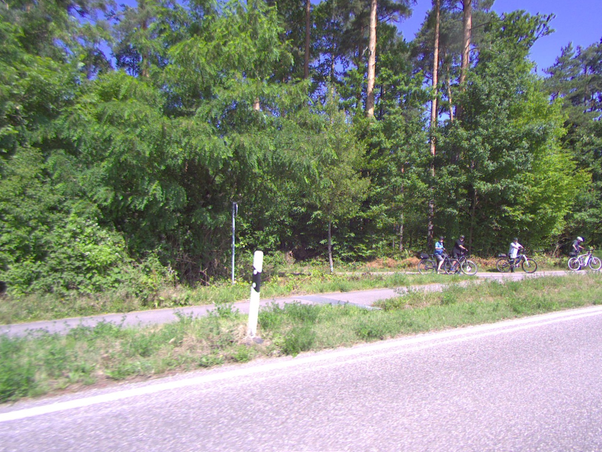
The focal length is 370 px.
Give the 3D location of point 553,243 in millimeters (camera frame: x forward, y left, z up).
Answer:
(23265, -16224, -1067)

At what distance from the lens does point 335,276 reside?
40.6 ft

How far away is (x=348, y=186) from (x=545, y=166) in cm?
1715

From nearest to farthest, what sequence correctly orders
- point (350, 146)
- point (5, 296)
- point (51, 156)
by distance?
point (5, 296) → point (51, 156) → point (350, 146)

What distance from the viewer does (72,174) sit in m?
9.47

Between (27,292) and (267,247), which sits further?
(267,247)

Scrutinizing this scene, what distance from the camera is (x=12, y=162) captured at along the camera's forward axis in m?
8.18

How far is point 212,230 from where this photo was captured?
12.6m

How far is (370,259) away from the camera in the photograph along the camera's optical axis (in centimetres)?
2020

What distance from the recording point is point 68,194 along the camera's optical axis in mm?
9457

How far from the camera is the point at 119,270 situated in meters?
8.91

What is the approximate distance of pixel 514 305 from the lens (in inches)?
259

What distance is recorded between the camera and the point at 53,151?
9761mm

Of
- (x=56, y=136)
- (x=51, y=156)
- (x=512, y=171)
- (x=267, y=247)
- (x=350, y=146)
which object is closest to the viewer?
(x=51, y=156)

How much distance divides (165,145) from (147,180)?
100 cm

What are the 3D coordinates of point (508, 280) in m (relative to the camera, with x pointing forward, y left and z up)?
(10.54, -6.01, -1.52)

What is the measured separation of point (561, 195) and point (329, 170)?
18395 mm

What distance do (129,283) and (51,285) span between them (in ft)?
4.89

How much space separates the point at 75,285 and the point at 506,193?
61.1ft

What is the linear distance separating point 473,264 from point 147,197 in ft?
45.0

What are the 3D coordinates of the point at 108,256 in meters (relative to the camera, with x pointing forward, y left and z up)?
(8.57, 4.34, -0.66)

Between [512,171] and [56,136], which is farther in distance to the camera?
[512,171]

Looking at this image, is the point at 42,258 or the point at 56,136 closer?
the point at 42,258
